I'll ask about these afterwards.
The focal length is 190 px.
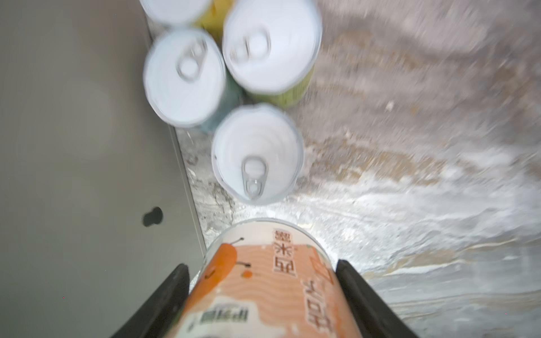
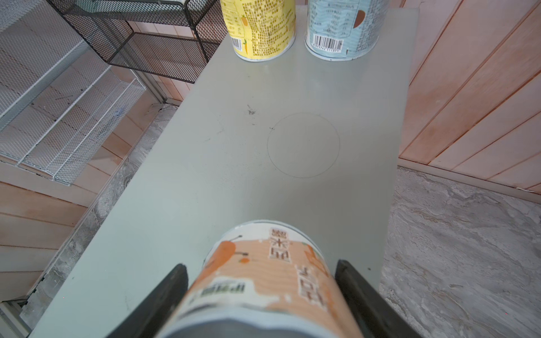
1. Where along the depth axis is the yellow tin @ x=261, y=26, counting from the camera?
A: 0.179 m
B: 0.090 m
A
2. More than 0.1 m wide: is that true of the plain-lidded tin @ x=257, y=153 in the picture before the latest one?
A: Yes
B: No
B
